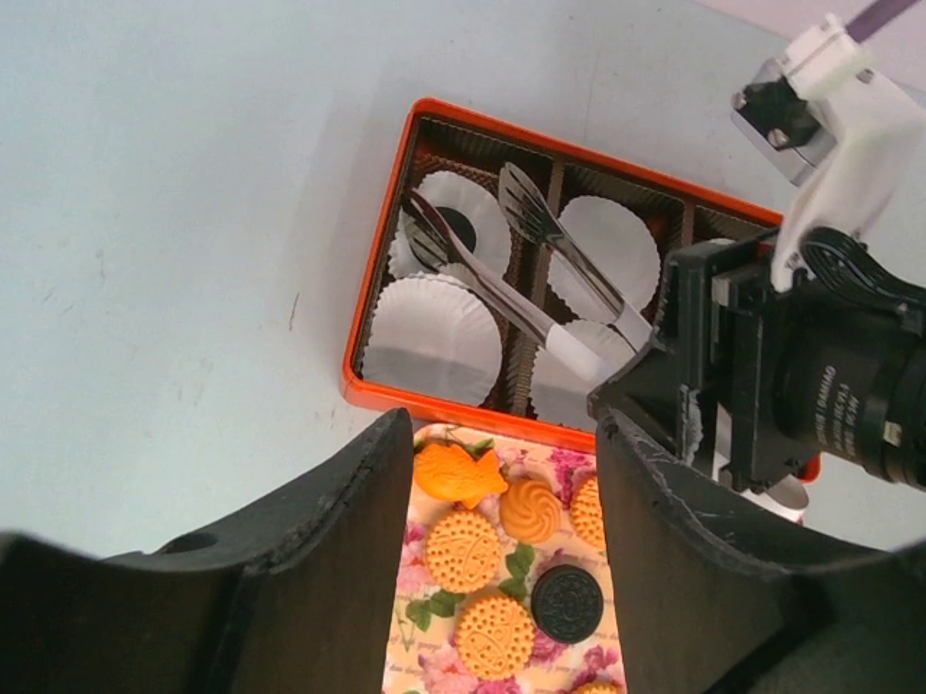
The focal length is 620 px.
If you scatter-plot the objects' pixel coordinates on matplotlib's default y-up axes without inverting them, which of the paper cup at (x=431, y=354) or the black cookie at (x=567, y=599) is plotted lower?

the paper cup

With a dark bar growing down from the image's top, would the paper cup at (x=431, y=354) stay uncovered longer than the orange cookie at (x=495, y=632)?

no

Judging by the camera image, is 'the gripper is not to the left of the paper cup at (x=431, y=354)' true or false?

true

